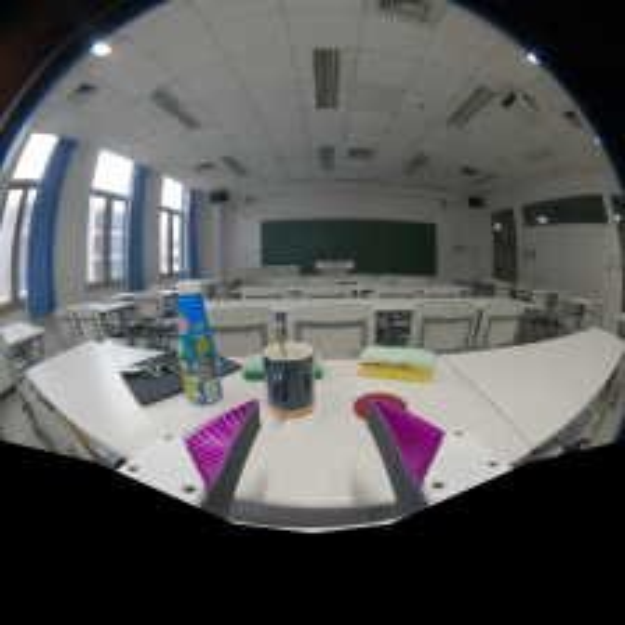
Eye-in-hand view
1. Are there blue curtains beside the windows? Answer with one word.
Yes
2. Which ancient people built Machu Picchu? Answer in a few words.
The Inca
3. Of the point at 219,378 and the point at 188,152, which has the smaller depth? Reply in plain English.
the point at 219,378
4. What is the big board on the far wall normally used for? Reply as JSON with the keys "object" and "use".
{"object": "chalkboard", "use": "writing and drawing with chalk"}
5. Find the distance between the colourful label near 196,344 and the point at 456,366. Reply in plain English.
Approximately 55.1 centimeters.
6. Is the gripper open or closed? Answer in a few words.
It is open
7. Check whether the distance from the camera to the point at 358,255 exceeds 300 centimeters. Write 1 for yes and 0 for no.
1
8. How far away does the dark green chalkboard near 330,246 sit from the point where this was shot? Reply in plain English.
Roughly 640.1 centimeters.
